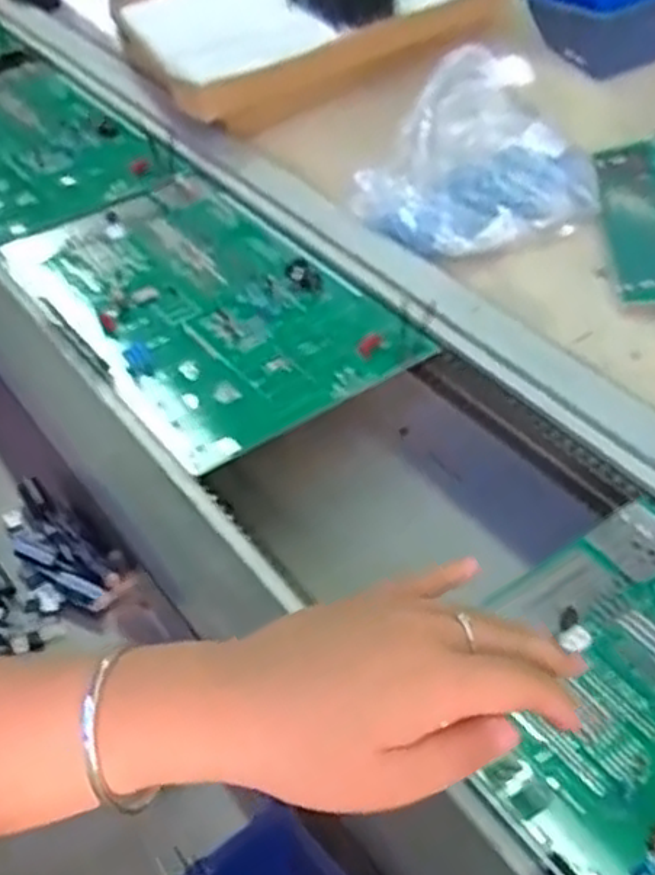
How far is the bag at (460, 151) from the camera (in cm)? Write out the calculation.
Edges: (352, 191), (598, 189)
Actual span ≈ 17.4 cm
Span in pixels = sqrt((598 - 352)^2 + (191 - 189)^2) = 246 px
Focal length ≈ 900 px
Depth = focal length * actual span / span in pixels = 900 * 17.4 / 246 = 63.7 cm
